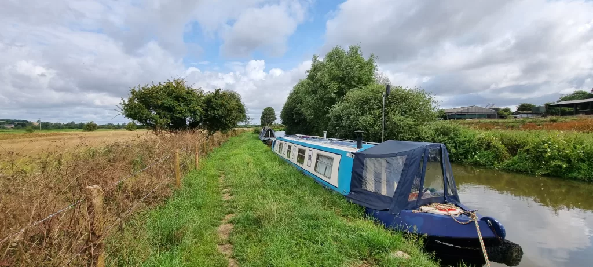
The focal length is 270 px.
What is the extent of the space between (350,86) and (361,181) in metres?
14.0

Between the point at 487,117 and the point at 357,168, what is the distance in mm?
51763

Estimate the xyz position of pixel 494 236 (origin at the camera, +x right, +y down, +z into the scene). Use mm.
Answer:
(2974, 1550, 4043)

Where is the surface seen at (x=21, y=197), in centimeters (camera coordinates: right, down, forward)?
(-238, 56, 233)

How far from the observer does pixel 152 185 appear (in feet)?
16.2

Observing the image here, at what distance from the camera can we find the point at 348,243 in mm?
3627

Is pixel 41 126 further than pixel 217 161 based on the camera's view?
Yes

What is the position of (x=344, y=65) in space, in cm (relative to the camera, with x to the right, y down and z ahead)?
(327, -464, 1842)

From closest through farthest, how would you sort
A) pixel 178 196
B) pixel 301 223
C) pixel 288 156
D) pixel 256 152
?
1. pixel 301 223
2. pixel 178 196
3. pixel 288 156
4. pixel 256 152

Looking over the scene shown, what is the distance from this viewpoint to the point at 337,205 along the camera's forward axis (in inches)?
212

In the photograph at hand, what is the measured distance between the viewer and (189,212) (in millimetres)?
4691

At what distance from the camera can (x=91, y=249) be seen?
2502mm

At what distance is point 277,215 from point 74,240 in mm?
2732

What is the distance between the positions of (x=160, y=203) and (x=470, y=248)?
17.6 feet

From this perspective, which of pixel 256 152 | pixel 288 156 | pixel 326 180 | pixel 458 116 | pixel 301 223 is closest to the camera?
pixel 301 223

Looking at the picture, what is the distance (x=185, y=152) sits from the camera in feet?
28.6

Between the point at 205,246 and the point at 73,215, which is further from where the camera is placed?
the point at 205,246

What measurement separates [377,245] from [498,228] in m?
1.97

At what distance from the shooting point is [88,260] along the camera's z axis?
2557mm

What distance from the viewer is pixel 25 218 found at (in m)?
2.27

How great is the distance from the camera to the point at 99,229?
2.59 meters

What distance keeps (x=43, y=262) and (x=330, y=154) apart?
5501mm

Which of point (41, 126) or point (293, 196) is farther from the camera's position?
point (41, 126)
